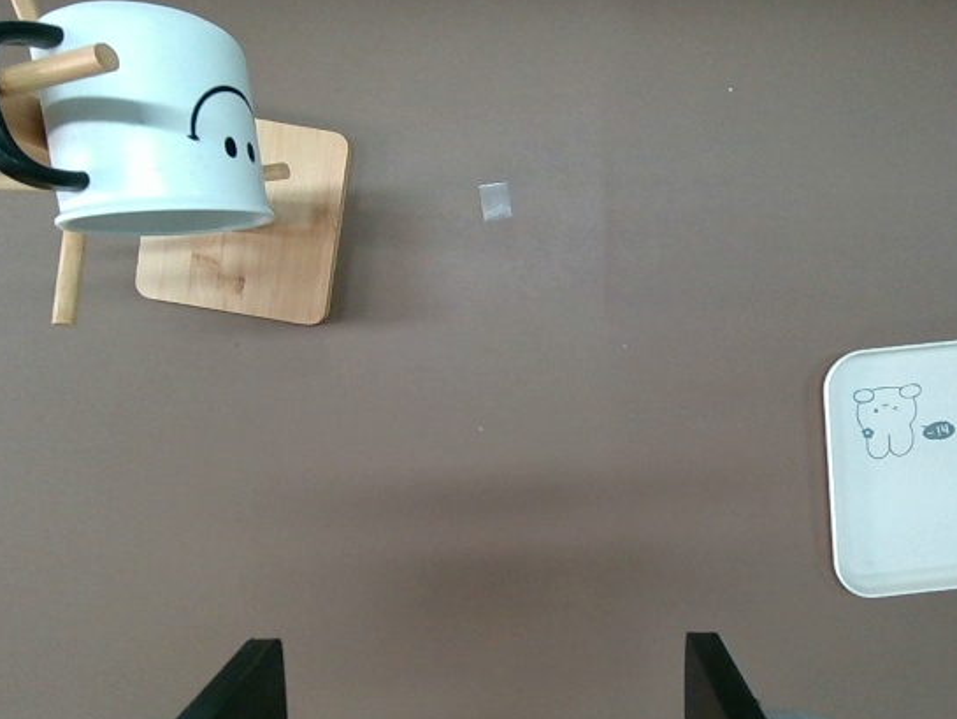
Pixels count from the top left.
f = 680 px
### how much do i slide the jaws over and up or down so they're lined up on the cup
left: 0.149 m, up: 0.157 m

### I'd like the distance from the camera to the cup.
0.281 m

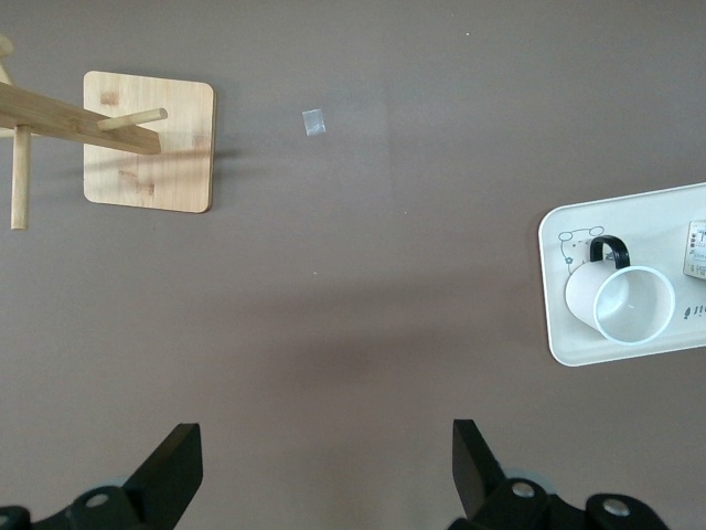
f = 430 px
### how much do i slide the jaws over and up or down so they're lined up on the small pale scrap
left: 0.043 m, up: 0.209 m

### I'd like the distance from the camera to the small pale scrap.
0.538 m

